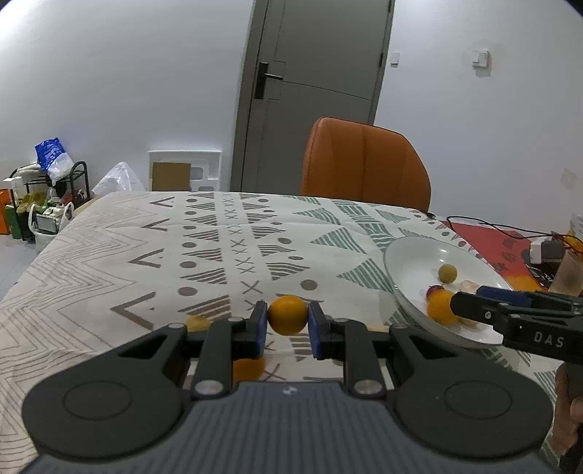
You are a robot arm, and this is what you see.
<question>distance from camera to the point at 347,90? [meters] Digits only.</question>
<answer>1.499</answer>
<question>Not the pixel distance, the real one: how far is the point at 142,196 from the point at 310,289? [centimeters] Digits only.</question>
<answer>34.3</answer>
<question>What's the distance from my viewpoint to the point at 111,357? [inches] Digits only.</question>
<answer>2.4</answer>
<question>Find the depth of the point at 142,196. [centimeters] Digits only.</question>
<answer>42.6</answer>
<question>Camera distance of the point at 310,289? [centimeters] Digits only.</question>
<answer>28.2</answer>
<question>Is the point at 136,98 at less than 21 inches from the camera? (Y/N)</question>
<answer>N.</answer>
